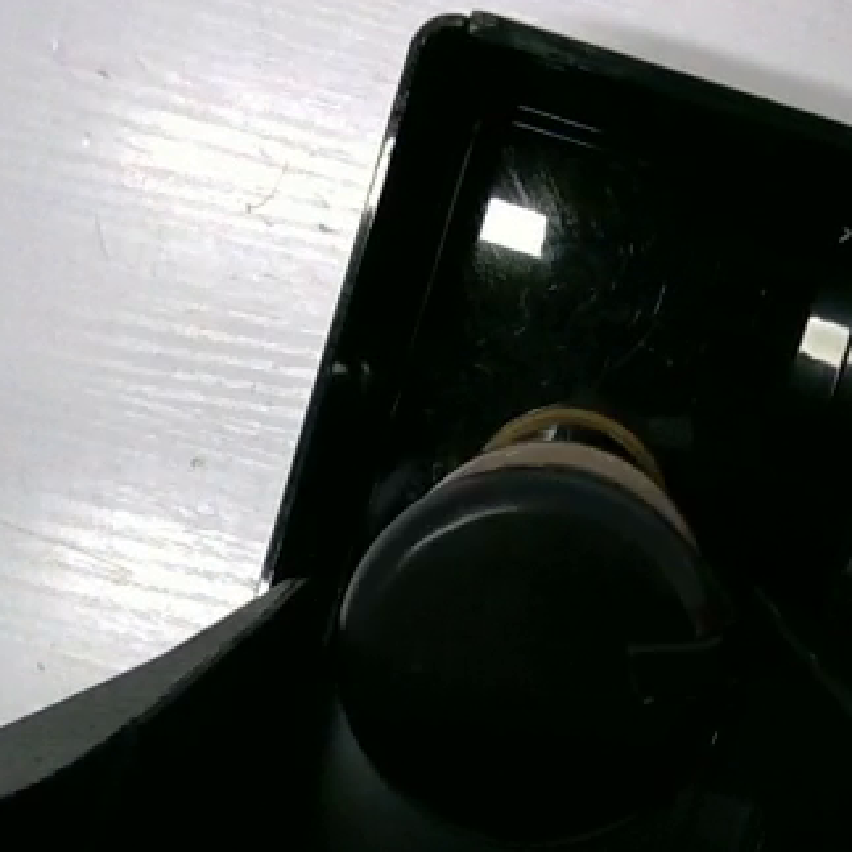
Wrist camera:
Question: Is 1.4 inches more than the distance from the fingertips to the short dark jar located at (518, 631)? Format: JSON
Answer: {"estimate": false}

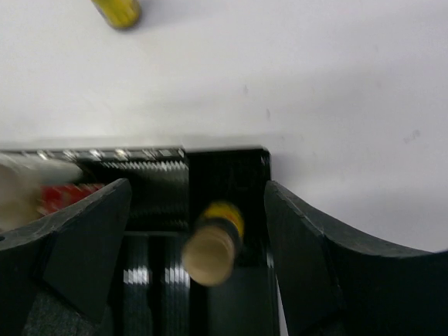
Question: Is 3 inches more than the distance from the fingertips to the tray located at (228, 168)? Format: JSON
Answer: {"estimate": false}

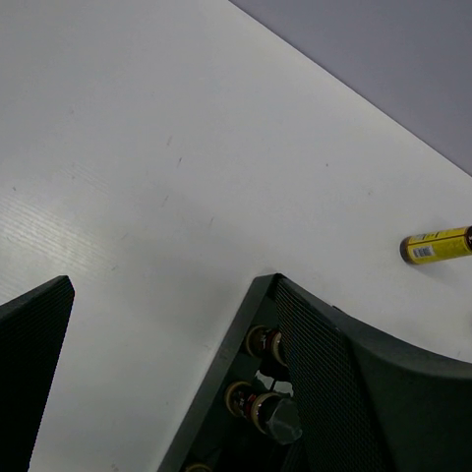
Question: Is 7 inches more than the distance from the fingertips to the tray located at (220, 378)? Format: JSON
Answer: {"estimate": false}

